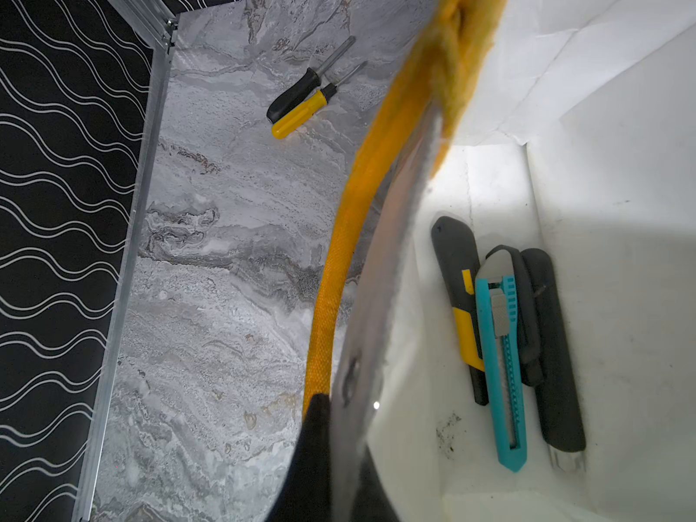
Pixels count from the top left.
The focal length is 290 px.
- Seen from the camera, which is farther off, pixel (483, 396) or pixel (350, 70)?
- Pixel (350, 70).
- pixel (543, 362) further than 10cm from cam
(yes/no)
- Yes.
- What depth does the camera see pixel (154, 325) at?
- 34.2cm.
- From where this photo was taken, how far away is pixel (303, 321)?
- 30.7cm.
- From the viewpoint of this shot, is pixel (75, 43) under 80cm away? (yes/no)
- Yes.
